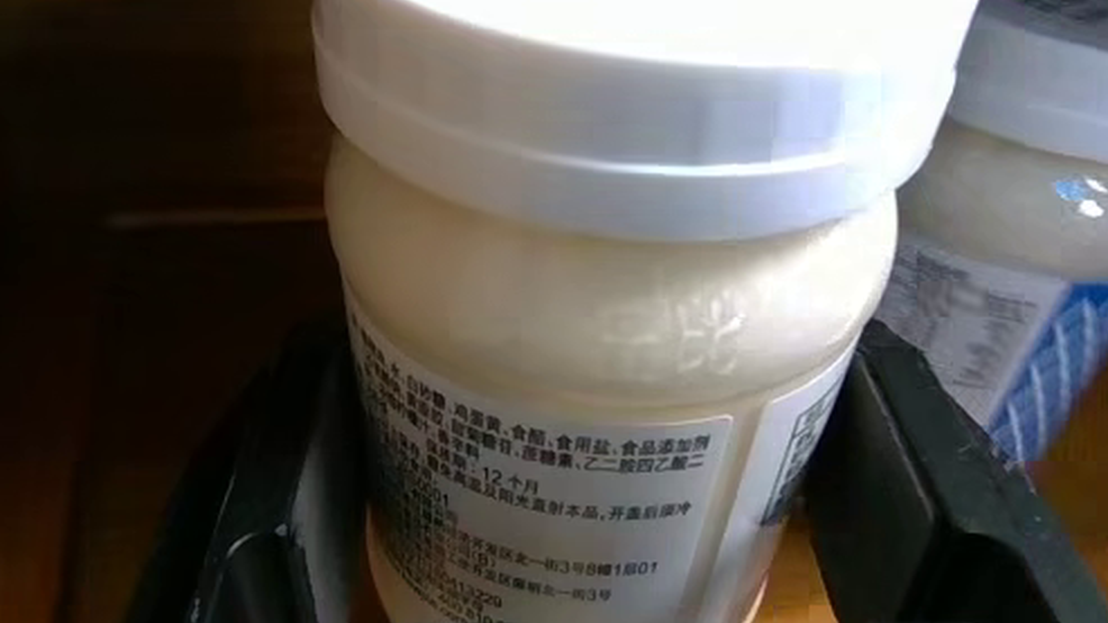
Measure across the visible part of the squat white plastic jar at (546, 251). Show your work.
Actual size ≈ 4.5 cm
Edges: (335, 251), (893, 251)
Size in pixels = 893 − 335 = 558 px
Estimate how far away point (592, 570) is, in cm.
7.9
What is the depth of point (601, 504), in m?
0.074
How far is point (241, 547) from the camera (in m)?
0.067
